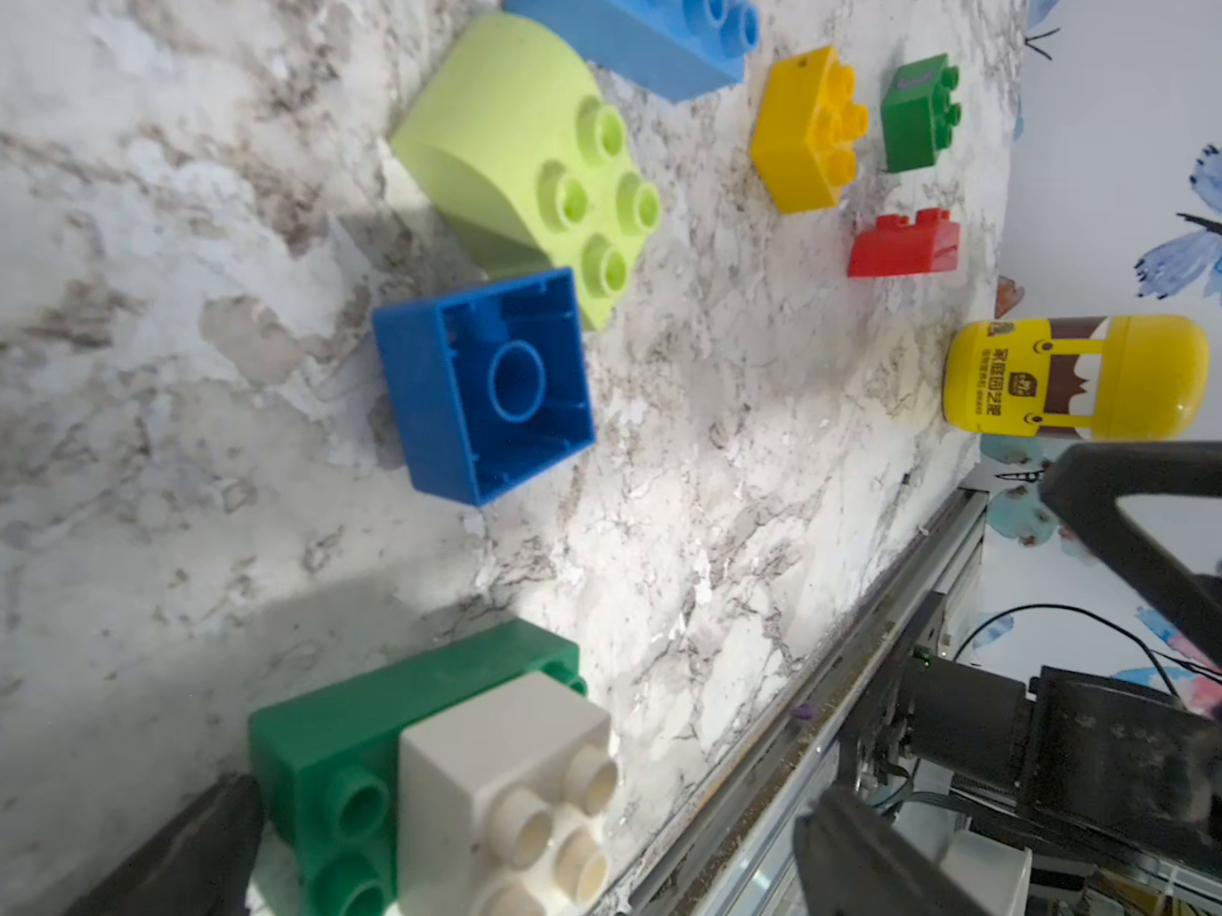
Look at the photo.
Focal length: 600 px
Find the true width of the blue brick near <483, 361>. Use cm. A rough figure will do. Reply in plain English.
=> Probably around 4 cm.
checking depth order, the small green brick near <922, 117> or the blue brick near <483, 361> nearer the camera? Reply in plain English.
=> Closer: the blue brick
